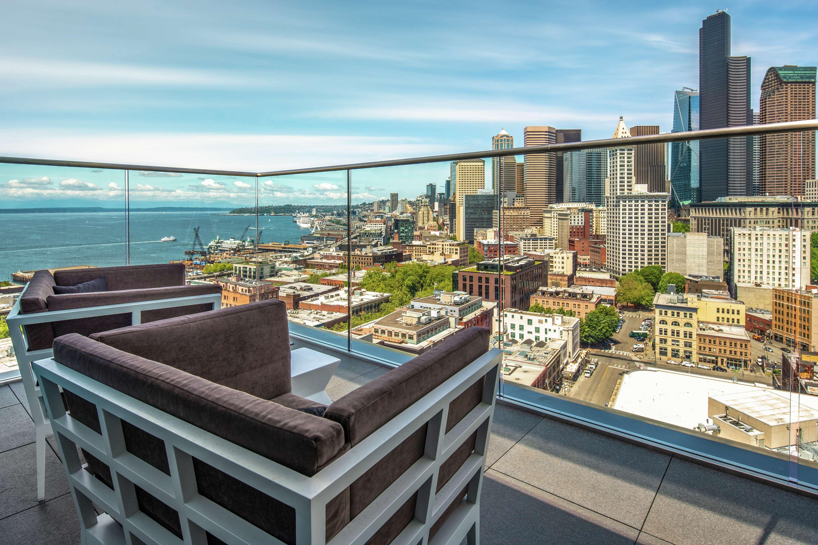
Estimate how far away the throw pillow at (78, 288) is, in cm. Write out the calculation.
Edge pixels: (54, 291), (106, 283)
Real size ≈ 27.3 cm
Size in the image = √((106 - 54)² + (291 - 283)²) = 53 px
Focal length ≈ 480 px
Distance from the camera = focal length × real size / size in the image = 480 × 27.3 / 53 = 247.2 cm
